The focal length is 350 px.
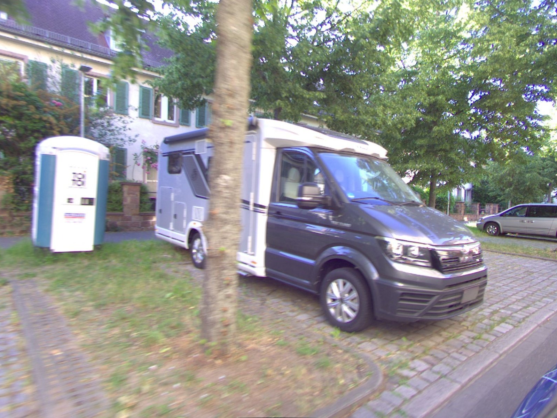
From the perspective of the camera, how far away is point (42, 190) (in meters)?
6.42

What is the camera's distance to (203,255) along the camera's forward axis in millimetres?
6680

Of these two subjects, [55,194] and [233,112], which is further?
[55,194]

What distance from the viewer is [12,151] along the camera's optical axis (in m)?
9.97

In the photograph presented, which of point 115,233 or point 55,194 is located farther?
point 115,233

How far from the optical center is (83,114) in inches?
394

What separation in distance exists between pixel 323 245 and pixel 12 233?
29.2 ft

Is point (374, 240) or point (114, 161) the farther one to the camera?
point (114, 161)

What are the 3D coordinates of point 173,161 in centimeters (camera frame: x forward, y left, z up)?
(785, 238, 104)

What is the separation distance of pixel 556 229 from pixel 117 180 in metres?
18.5

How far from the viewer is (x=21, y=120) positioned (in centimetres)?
883

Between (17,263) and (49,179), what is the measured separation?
1.52 m

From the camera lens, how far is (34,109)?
8981 millimetres

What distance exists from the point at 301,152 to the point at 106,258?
456 centimetres

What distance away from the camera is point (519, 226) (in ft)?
55.4

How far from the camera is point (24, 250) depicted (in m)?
6.44

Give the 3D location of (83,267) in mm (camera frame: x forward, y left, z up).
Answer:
(5962, 3375, -975)

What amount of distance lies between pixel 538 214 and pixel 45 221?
19.3 metres

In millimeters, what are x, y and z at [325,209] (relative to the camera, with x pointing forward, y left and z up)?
(4262, -577, -10)

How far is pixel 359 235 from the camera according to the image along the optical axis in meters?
3.85

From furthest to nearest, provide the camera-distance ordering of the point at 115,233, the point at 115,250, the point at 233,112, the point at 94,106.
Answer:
the point at 115,233, the point at 115,250, the point at 94,106, the point at 233,112

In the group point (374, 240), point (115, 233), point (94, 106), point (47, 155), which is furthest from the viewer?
point (115, 233)

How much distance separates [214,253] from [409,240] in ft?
11.6
